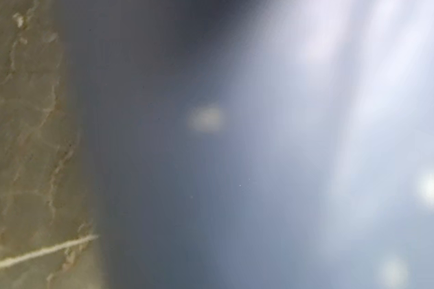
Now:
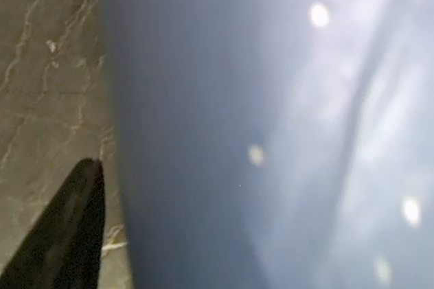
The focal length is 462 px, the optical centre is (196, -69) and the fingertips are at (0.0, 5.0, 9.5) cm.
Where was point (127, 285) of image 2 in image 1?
[105, 281]
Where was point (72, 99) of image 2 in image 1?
[43, 78]
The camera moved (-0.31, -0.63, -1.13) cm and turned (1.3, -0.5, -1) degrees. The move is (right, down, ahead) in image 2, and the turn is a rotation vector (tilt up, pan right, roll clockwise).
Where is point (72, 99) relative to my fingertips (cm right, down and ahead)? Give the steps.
In image 1: (43, 78)
Lens distortion: small
Without the rotation = (43, 78) rotated by (-1.3, 0.5, 1) degrees = (44, 87)
Parallax in x = 44 - 72 = -28 px
Pixels from centre = 44 - 196 = -152 px
Depth = (focal length * move right - pixels from centre * move ahead) / parallax = (462 * (-0.31) - (-152) * (-1.13)) / (-28) = (-143.22 - 171.76) / (-28) = -314.98 / (-28) = 11.2 cm
Right of the camera ≈ -3.0 cm
Down from the camera ≈ 3.8 cm
From the fingertips = (right, down, depth) - fingertips = (-3.0, 3.8, 11.2) - (0.0, 5.0, 9.5) = (-3.0, -1.2, 1.7) cm
Between the fingers? no
